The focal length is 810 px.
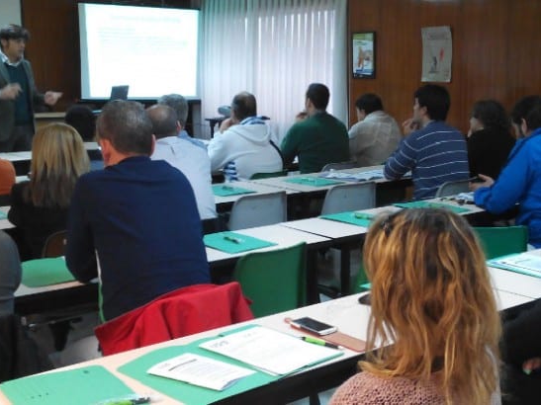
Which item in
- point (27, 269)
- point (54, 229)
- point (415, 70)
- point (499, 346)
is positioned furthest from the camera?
point (415, 70)

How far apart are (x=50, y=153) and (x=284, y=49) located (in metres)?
6.17

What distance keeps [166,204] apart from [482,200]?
2.42m

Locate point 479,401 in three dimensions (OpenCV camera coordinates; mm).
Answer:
(371, 354, 1434)

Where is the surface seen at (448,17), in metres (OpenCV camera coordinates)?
(1.73, -1.80, 7.86)

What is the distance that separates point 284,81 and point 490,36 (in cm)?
298

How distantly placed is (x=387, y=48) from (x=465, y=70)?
1083 millimetres

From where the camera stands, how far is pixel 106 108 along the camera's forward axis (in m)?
3.02

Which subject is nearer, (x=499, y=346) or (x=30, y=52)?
(x=499, y=346)

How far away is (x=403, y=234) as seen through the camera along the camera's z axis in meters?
1.44

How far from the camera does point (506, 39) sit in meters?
7.36

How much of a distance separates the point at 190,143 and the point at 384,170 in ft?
6.07

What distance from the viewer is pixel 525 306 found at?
8.63ft

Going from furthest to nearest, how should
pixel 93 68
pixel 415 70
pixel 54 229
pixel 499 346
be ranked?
pixel 93 68
pixel 415 70
pixel 54 229
pixel 499 346

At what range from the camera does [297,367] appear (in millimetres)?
2028

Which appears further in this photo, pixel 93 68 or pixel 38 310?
pixel 93 68

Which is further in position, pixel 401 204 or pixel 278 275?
pixel 401 204

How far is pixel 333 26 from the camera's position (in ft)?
29.7

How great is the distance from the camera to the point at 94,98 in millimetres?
10303

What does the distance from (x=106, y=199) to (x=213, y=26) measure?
8553 mm

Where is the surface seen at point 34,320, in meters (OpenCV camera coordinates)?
(-1.01, 0.50, 3.50)

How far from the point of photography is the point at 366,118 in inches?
285

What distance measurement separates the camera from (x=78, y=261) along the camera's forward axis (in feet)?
9.09
